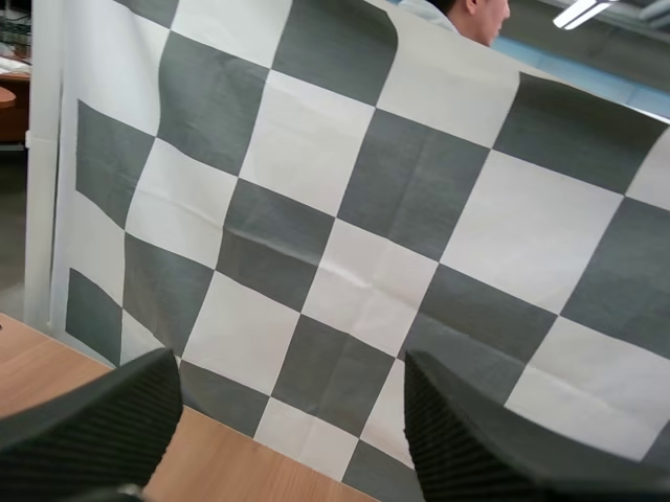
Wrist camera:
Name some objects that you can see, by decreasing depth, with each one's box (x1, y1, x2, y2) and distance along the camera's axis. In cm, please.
1. white pole: [23, 0, 64, 332], 66.6 cm
2. checkered cloth: [53, 0, 670, 502], 58.6 cm

